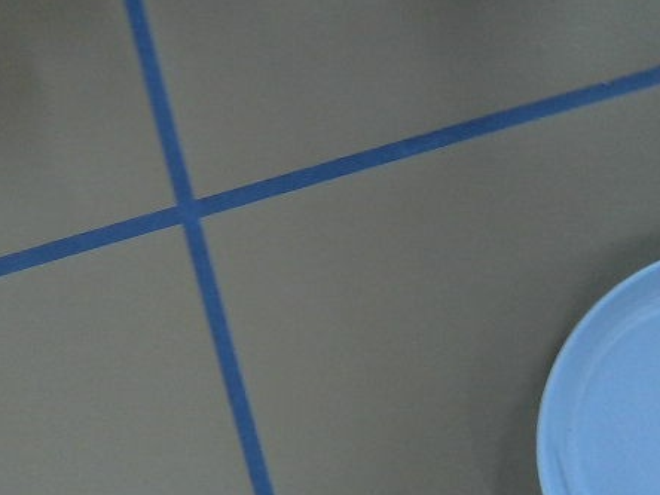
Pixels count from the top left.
Q1. Tell me how far into the scene the spot at column 425, row 451 sits, measured from the camera.
A1. ~14.6 inches

Q2. how far apart the spot at column 327, row 12 and the spot at column 168, row 228
A2. ~5.7 inches

Q3. What distance separates the spot at column 631, row 141 from the spot at column 45, row 463?
A3. ~14.2 inches

Q4. What's the range from the camera to the spot at column 631, row 141?
A4. ~15.2 inches

Q5. How far back from the lens is the spot at column 45, row 463?
A5. ~14.2 inches

